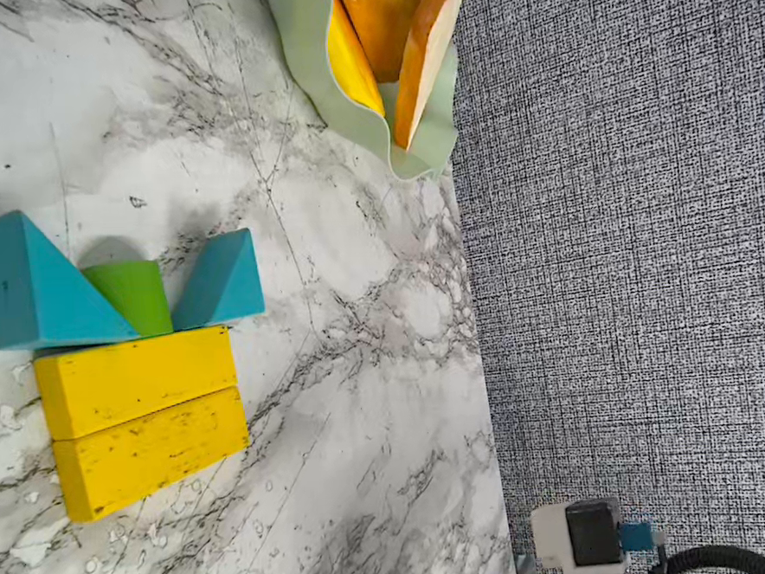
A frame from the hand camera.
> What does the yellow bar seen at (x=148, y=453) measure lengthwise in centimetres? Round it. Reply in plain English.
9cm or so.
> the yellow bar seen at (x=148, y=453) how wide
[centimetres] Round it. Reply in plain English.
3cm wide.
